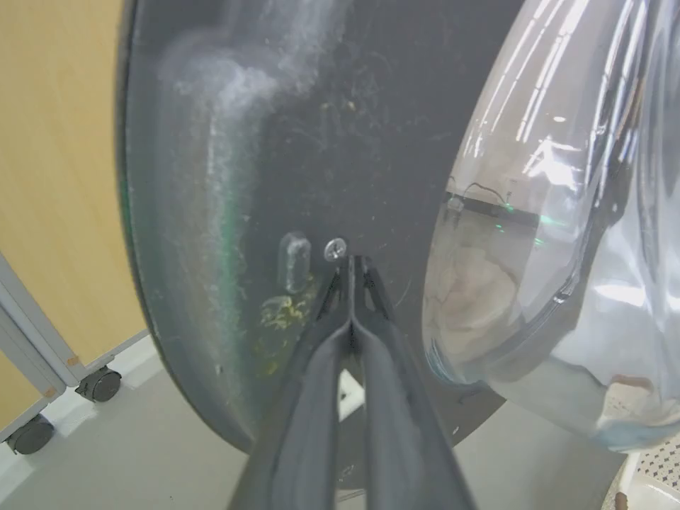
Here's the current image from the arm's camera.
In this image, is pixel 25,36 over 1.2 metres away from the camera?
(A) Yes
(B) No
=> B
Find the depth of pixel 520,464.
(A) 1.551 metres
(B) 1.075 metres
(C) 0.516 metres
(D) 0.745 metres
=> C
What distance separates pixel 18,247 from the camera?
(A) 0.621 metres
(B) 1.250 metres
=> A
what is distance of pixel 132,457 to the camera
(A) 0.313 metres
(B) 0.644 metres
=> B
